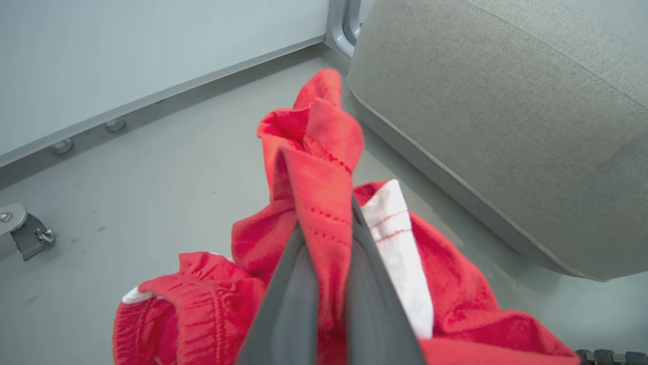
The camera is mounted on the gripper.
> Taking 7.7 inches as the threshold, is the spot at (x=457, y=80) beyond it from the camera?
yes
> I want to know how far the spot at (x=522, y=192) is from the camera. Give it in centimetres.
approx. 34.6 centimetres
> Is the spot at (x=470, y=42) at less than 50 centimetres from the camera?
yes
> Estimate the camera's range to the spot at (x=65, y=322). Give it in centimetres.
approx. 32.4 centimetres
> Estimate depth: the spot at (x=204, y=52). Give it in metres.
approx. 0.483 metres
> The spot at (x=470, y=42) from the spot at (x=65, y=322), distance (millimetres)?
approx. 678 millimetres
